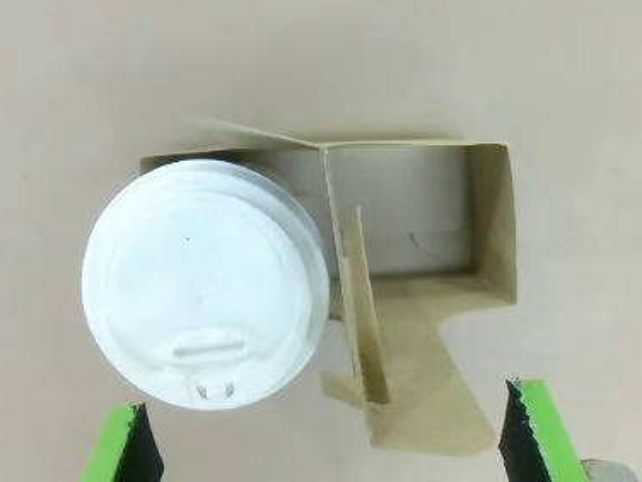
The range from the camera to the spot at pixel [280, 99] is 37.3 cm.
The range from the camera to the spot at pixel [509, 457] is 12.8 cm.
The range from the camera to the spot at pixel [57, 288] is 38.5 cm.
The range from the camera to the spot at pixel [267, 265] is 21.0 cm.
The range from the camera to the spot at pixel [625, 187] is 38.1 cm.
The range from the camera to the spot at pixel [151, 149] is 37.5 cm.
